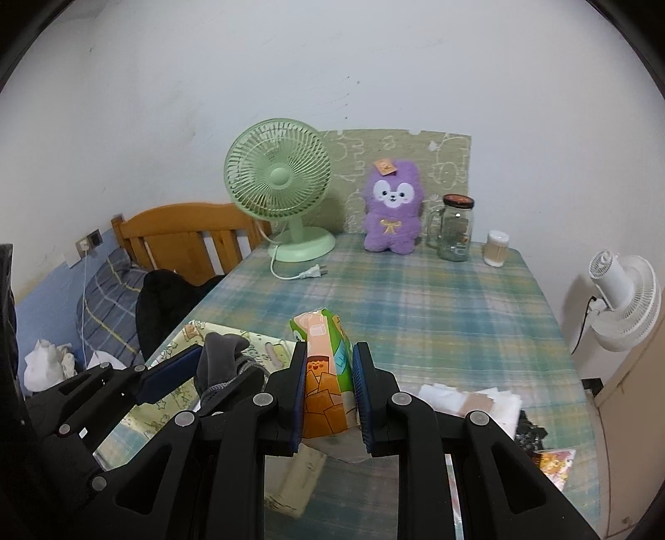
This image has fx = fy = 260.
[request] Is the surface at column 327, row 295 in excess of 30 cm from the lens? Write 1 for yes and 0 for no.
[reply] 1
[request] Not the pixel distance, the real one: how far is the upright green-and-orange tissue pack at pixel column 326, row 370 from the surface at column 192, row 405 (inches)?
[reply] 11 in.
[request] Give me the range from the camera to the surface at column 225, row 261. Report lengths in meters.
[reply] 0.87 m.
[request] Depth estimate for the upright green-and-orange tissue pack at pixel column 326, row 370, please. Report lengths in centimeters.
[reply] 10 cm.
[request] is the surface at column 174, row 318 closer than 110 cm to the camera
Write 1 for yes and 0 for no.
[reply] 1
